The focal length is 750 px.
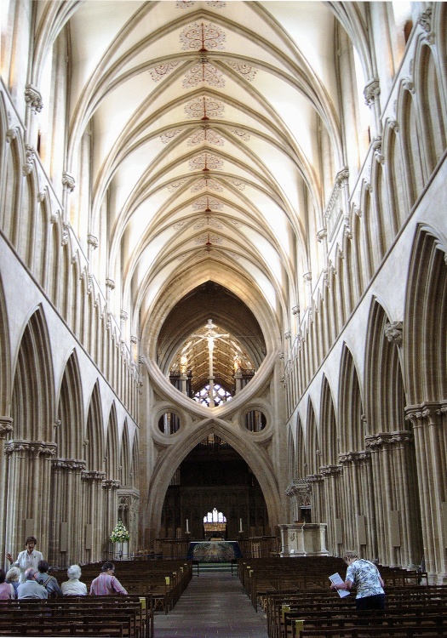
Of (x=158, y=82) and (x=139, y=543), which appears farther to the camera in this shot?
(x=139, y=543)

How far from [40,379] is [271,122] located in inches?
537

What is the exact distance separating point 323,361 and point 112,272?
31.7ft

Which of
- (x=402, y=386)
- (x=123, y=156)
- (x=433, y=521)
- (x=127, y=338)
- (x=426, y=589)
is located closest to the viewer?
(x=426, y=589)

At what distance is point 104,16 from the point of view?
21.8 m

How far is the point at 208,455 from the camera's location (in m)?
52.2

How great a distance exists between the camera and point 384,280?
17.8 metres

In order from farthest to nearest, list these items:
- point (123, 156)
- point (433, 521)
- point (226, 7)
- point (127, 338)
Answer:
1. point (127, 338)
2. point (123, 156)
3. point (226, 7)
4. point (433, 521)

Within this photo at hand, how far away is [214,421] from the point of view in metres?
40.8

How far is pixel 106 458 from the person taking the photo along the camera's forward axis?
3023 centimetres

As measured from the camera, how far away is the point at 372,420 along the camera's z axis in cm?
2003

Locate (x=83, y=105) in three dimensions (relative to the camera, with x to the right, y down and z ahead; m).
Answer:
(-4.21, -6.45, 22.55)

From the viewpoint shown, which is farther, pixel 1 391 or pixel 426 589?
pixel 1 391

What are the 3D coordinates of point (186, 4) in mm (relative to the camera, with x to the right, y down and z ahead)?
(-1162, -9757, 23203)

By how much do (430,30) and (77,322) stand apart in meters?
14.4

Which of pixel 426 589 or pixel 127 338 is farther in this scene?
pixel 127 338

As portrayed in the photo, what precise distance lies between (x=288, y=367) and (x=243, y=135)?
1342 centimetres

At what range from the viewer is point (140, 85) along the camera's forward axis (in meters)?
26.0

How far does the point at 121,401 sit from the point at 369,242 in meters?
17.0

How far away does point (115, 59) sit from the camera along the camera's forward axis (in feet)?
75.6

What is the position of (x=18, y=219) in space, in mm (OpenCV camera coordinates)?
(-4650, -2248, 16953)

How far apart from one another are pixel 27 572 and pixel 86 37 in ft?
56.1

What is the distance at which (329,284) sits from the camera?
84.2 ft
